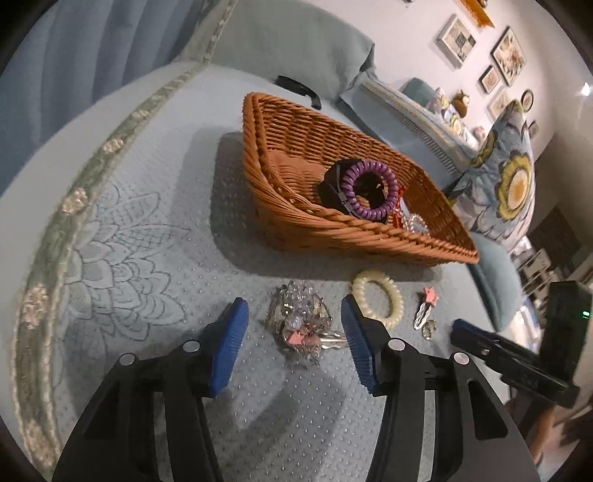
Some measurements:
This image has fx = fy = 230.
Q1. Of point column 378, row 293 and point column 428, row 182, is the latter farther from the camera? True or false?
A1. true

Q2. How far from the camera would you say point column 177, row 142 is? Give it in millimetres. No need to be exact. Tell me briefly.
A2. Approximately 201 millimetres.

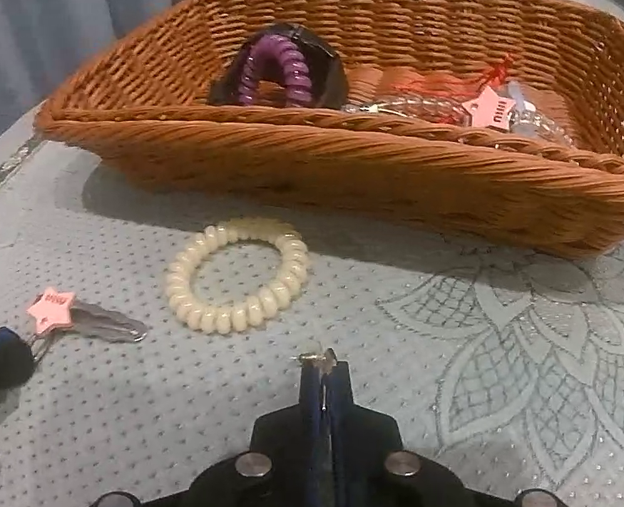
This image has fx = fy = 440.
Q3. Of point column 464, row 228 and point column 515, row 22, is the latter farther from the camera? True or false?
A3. true

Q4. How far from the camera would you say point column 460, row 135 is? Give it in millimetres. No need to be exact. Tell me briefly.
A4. Approximately 116 millimetres.

